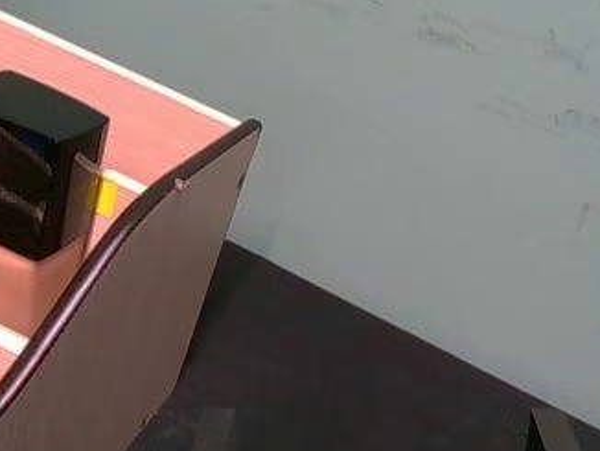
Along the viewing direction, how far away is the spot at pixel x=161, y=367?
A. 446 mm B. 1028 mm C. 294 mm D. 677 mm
C
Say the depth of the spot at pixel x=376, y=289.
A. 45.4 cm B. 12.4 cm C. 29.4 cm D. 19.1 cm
A
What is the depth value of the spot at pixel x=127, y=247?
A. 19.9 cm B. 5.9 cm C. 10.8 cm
A
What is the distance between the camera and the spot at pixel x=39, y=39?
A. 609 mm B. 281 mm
B
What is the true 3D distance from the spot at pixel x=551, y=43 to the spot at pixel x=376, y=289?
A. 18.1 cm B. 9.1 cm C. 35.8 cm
A
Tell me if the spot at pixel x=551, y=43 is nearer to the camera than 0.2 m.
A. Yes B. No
B
